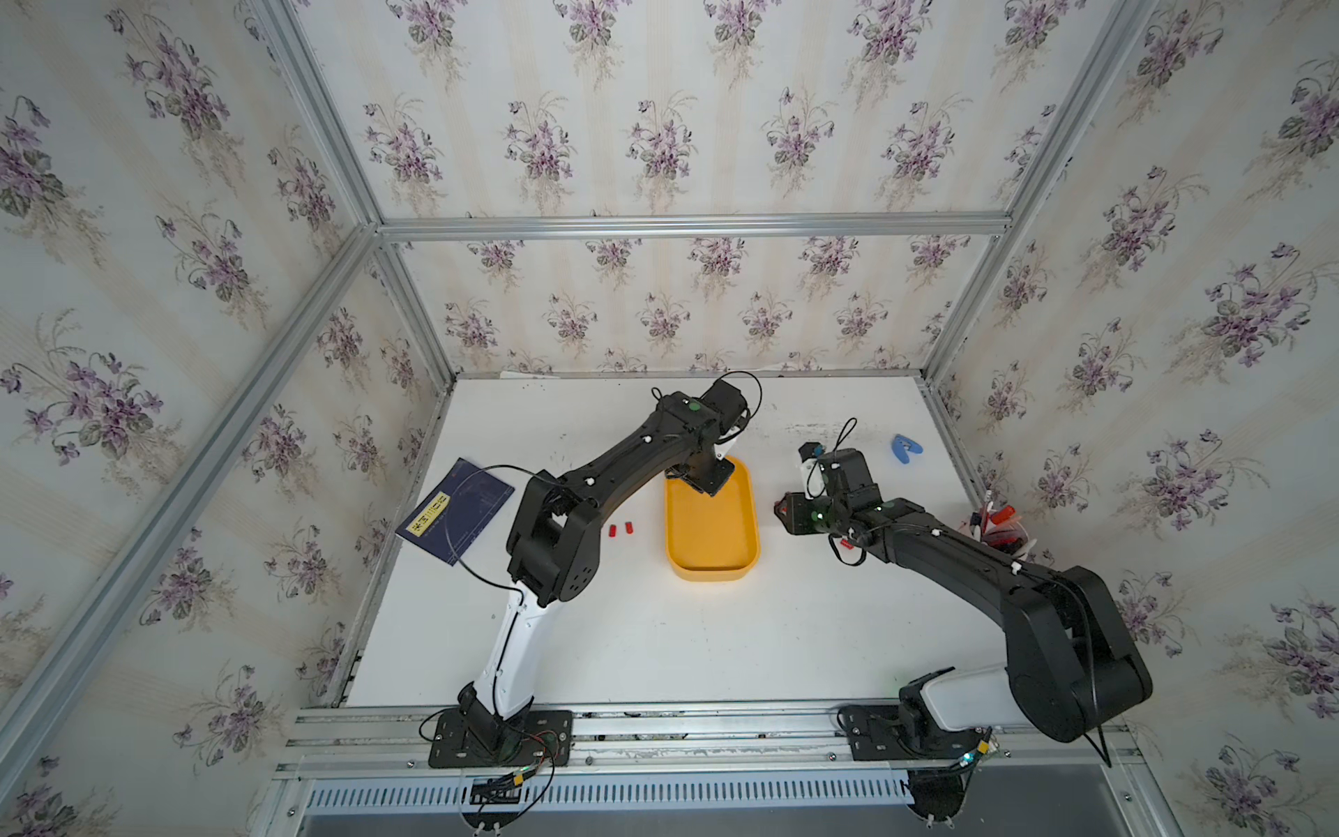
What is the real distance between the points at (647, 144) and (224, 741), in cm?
106.2
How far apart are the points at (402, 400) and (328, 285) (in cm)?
33.9
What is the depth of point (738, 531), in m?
0.966
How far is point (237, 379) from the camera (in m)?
0.676
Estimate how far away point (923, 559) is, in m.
0.583
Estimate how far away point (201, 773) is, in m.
0.616
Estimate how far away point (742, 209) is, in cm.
97.6
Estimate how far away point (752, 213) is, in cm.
98.0
